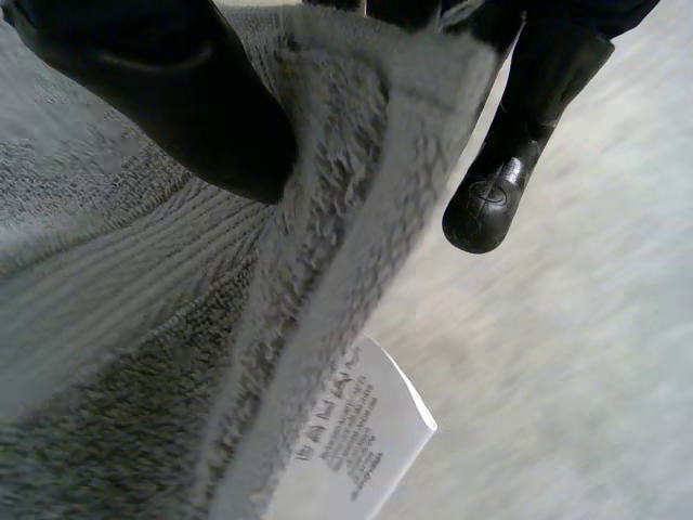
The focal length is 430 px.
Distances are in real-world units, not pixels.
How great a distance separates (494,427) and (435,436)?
0.229 feet

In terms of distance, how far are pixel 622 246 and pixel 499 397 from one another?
0.263 meters

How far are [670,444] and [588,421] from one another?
9.6cm

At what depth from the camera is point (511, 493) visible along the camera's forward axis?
47.7 centimetres

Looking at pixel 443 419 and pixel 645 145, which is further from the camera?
pixel 645 145

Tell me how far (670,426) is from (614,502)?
0.114 metres

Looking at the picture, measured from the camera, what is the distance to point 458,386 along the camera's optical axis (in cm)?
51.4

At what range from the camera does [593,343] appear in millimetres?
530

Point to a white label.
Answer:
(357,433)

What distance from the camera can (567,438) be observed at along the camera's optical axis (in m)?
0.497

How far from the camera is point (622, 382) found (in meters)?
0.516

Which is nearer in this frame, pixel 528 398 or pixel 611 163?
pixel 528 398

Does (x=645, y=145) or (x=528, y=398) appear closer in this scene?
(x=528, y=398)

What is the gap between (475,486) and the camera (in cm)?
47.8

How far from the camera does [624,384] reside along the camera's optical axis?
1.690ft

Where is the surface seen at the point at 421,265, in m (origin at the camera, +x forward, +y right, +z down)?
(0.568, 0.105, 0.013)

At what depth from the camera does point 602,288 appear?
549mm

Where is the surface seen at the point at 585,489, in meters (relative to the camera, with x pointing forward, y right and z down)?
(0.482, 0.277, 0.266)
